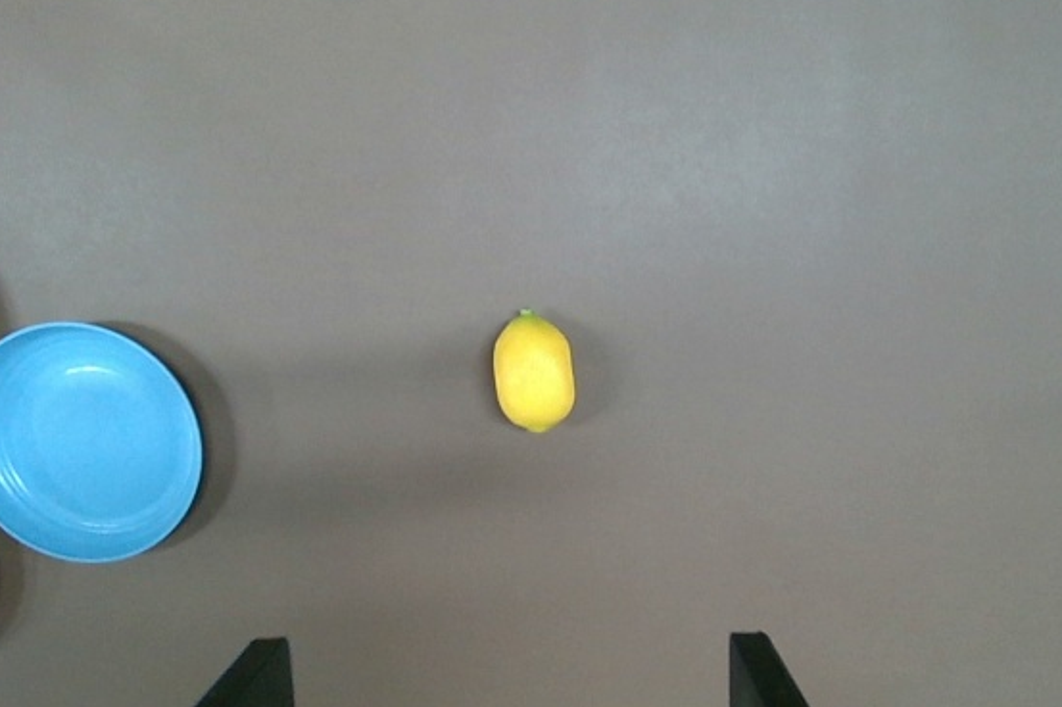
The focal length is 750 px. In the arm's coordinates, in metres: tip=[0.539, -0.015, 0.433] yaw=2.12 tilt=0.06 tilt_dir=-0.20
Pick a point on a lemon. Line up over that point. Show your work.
Lemon: pixel (532, 365)
Going straight down, the gripper lands at: (563, 371)
Error right in the picture ≈ -0.022 m
Error up in the picture ≈ 0.005 m
Picture right, in the arm's axes = (cos(yaw), sin(yaw)) = (cos(2.12), sin(2.12)) = (-0.522, 0.853)
Picture up, in the arm's axes = (-sin(yaw), cos(yaw)) = (-0.853, -0.522)
Move = error right × picture right + error up × picture up = -0.022 × (-0.522, 0.853) + 0.005 × (-0.853, -0.522) = (0.007, -0.021) m
Goal = tip + move = (0.539, -0.015) + (0.007, -0.021) = (0.546, -0.036) m
Distance to move = √(0.007² + (-0.021)²) = 0.022 m
Lined up before moving (within 0.02 m)? 0.022 ≥ 0.02, so no
